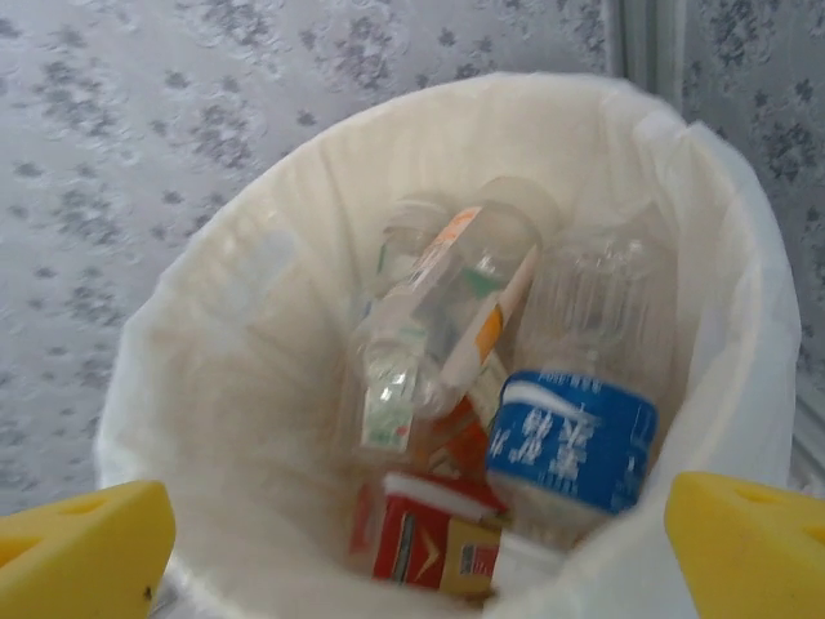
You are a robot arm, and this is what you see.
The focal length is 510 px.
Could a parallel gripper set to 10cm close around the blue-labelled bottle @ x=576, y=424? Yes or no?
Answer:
yes
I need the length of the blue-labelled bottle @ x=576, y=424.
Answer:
14.8cm
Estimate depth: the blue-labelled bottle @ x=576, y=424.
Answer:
19.4cm
